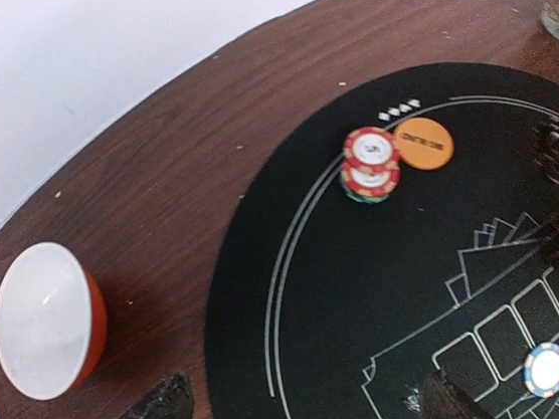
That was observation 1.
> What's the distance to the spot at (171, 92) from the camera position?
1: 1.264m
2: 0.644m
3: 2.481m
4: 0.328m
4
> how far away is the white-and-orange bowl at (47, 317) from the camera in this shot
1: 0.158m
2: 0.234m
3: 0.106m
2
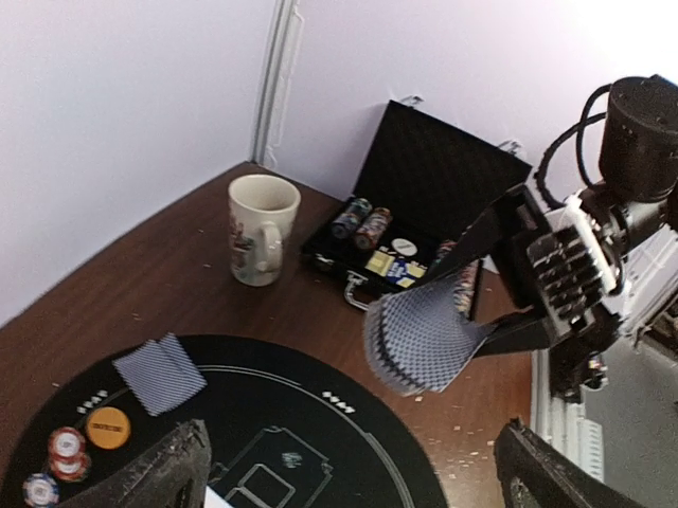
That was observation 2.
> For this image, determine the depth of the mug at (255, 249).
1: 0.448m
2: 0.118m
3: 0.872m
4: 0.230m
1
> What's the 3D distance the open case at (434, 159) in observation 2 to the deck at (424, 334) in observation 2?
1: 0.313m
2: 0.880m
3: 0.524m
3
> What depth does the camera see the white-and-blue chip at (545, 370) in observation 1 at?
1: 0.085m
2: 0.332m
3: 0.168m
3
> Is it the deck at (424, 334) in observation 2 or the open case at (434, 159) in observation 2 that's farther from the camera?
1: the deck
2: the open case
2
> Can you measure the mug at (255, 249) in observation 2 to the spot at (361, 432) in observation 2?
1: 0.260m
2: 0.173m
1
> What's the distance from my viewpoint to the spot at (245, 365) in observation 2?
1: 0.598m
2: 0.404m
2
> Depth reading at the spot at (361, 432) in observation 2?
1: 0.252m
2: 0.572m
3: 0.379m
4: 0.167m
3
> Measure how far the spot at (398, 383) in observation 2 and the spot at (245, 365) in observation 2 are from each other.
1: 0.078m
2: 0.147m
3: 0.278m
3
